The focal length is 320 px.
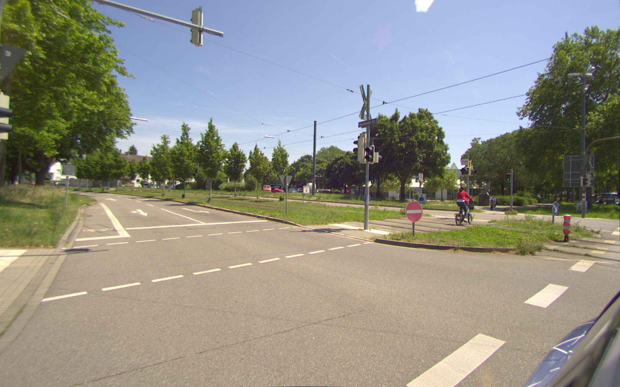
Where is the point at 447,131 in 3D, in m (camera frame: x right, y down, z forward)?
(19.52, -7.76, 44.27)

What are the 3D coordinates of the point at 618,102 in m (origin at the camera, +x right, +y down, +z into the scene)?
(26.49, -7.15, 27.16)

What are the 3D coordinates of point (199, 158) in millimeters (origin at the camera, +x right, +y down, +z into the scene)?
(-8637, -2487, 26076)

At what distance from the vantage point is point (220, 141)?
27426mm

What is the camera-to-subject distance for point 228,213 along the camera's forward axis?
61.5 ft

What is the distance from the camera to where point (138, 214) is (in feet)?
59.1

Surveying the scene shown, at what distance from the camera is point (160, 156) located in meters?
36.7

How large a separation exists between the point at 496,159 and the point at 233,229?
61015mm

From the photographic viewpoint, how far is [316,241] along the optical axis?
29.7 ft

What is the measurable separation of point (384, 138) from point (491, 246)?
37.5 metres

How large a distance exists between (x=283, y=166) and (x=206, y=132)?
11.5 m

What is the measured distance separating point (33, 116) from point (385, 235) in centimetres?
2846

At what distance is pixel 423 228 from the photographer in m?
12.7

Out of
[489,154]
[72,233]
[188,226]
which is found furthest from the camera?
[489,154]

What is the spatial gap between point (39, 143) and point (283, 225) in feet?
100

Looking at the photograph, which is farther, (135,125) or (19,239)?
(135,125)

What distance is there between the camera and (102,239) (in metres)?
9.19

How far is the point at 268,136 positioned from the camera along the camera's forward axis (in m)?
43.4

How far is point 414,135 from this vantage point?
135ft

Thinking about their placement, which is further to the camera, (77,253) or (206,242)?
(206,242)

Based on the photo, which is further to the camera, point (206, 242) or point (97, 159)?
point (97, 159)

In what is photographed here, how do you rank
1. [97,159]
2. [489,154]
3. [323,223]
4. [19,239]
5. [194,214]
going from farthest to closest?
[489,154] > [97,159] > [194,214] > [323,223] > [19,239]

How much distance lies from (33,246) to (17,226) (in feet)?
8.00
